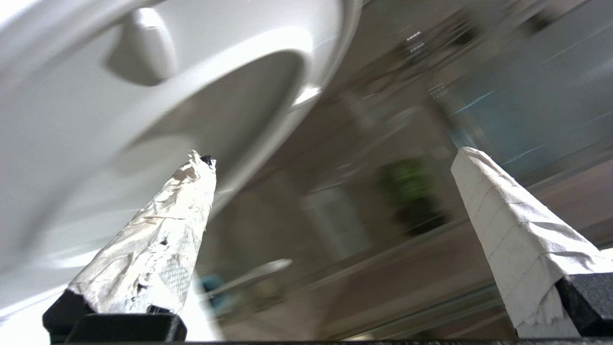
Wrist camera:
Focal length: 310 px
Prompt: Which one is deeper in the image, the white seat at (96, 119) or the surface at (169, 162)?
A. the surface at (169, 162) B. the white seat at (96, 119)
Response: A

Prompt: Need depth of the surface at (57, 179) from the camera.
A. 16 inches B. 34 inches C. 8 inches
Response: C

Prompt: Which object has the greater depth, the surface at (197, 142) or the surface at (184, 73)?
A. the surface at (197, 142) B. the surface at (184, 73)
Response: A

